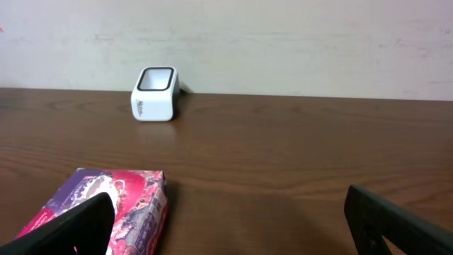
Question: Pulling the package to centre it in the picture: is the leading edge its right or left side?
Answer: Right.

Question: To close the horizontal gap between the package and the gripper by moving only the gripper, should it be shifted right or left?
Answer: Left.

